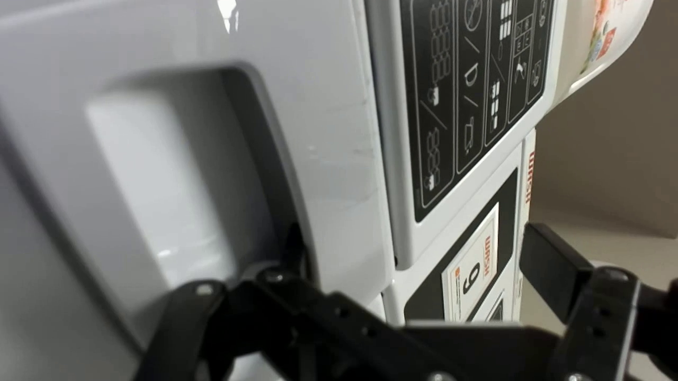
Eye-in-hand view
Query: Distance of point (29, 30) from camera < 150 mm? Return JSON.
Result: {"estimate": true}
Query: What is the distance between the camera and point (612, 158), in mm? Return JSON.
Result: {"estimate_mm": 1274}
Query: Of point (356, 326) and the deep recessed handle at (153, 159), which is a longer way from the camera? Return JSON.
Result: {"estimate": "deep recessed handle at (153, 159)"}
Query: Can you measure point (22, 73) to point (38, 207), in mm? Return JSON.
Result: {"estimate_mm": 31}
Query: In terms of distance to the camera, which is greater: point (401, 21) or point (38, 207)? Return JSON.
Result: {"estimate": "point (401, 21)"}
